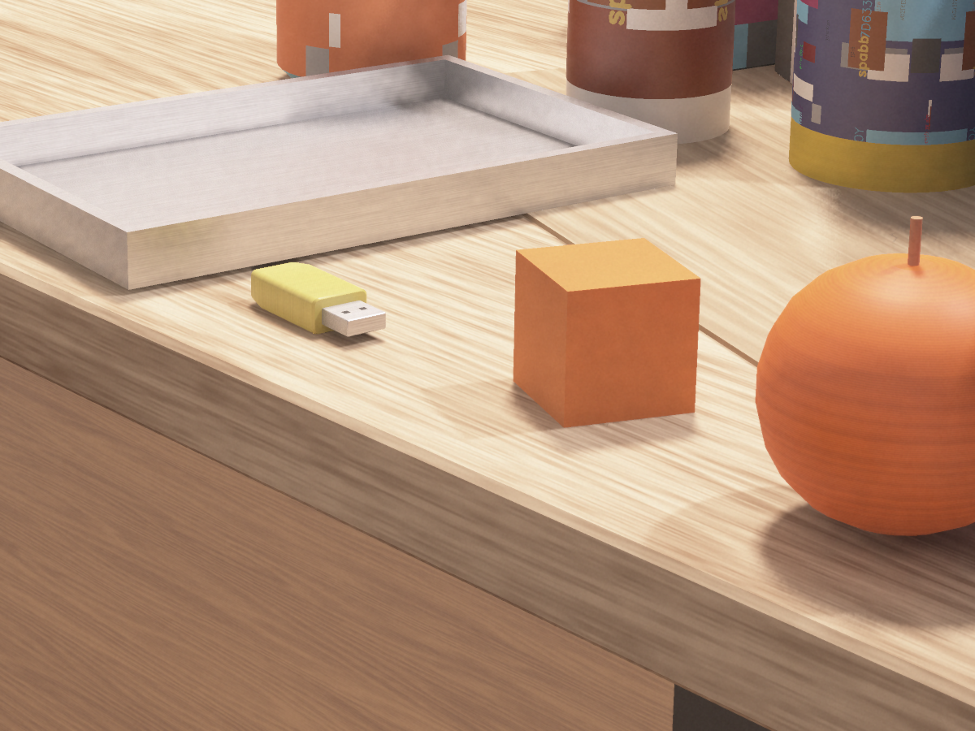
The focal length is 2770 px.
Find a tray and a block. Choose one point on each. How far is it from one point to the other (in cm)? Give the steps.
Tray: at (309, 156), depth ~ 85.8 cm
Block: at (605, 331), depth ~ 64.9 cm
Gap across the image ~ 10.1 cm
Depth gap = 85.8 - 64.9 = 20.9 cm
Total distance = sqrt(gap across the image**2 + depth gap**2) = sqrt(10.1**2 + 20.9**2) = 23.2 cm
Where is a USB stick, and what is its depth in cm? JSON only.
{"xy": [314, 300], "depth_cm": 71.0}
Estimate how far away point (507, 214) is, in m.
0.81
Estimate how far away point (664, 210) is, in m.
0.82
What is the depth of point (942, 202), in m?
0.83
